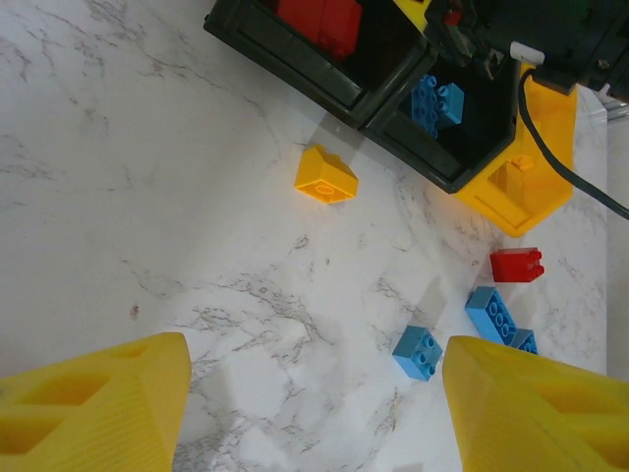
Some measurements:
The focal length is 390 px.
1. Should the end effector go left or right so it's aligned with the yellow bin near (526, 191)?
right
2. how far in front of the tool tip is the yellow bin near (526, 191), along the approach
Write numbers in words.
three hundred five millimetres
